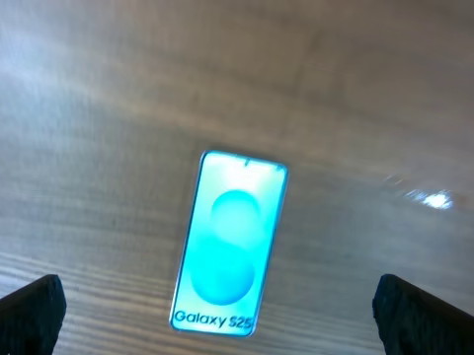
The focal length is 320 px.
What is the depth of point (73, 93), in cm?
24.2
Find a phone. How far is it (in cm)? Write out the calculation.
Location: (242, 181)
Opposite edges: (211, 332), (246, 157)
Apparent span = √((246 − 211)² + (332 − 157)²) = 178 px
Real span ≈ 14.8 cm
Depth = focal length × real span ÷ apparent span = 320 × 14.8 ÷ 178 = 26.6 cm
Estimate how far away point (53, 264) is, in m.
0.246
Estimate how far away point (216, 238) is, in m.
0.259
